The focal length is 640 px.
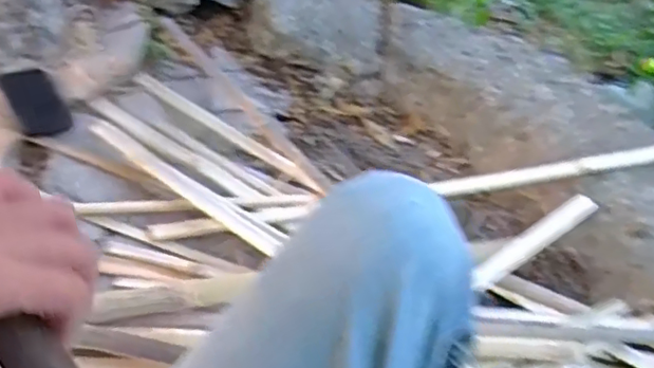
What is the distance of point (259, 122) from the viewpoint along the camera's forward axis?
1.12 m

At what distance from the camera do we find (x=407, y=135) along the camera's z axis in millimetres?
1221

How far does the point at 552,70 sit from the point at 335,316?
1.06 meters

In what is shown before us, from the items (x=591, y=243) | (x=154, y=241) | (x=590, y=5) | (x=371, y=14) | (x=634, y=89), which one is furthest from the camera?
(x=590, y=5)

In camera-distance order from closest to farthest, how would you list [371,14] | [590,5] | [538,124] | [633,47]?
[538,124] < [371,14] < [633,47] < [590,5]

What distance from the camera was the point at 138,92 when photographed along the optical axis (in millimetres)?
1039

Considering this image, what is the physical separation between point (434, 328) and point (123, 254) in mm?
600

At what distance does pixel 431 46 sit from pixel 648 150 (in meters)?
0.42

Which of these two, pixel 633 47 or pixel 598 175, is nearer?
pixel 598 175

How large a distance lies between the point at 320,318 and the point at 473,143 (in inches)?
35.81

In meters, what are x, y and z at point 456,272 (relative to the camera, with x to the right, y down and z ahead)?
(0.077, 0.052, 0.382)

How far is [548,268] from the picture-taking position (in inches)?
39.77

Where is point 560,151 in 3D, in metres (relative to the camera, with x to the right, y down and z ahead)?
(0.387, -0.054, 1.081)

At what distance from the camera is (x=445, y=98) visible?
1.23 meters

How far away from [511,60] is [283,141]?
493 mm

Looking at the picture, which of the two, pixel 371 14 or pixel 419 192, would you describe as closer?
pixel 419 192

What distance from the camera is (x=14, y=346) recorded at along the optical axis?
0.856 feet

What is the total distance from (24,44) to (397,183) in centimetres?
87.1

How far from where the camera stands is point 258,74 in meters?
1.21

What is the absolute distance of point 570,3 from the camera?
2663 mm

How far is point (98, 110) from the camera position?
99.0cm

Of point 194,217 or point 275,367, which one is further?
point 194,217

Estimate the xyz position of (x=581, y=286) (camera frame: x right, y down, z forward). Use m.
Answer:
(0.398, 0.159, 1.019)
